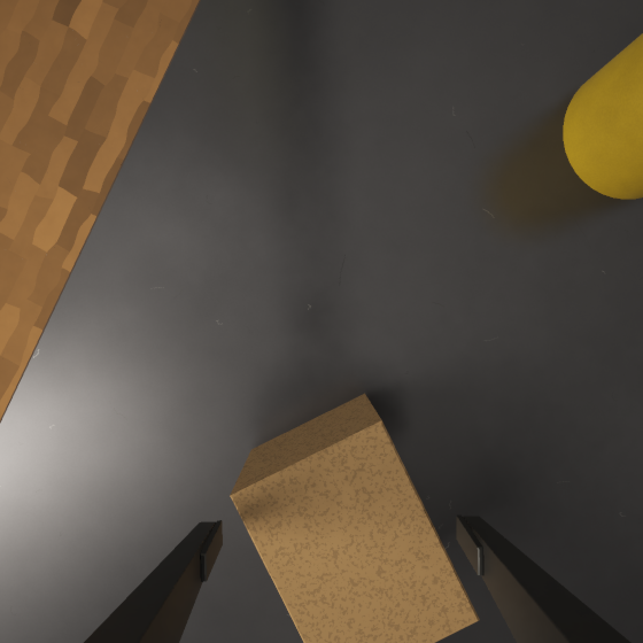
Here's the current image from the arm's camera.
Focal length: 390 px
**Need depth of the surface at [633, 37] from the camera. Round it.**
20 cm.

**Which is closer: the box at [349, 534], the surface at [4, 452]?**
The box at [349, 534].

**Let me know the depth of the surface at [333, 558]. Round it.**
15 cm.

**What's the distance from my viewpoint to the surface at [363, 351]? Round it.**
20 cm.

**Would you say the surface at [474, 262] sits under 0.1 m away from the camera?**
No.

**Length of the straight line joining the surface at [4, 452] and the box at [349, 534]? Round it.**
18 cm.

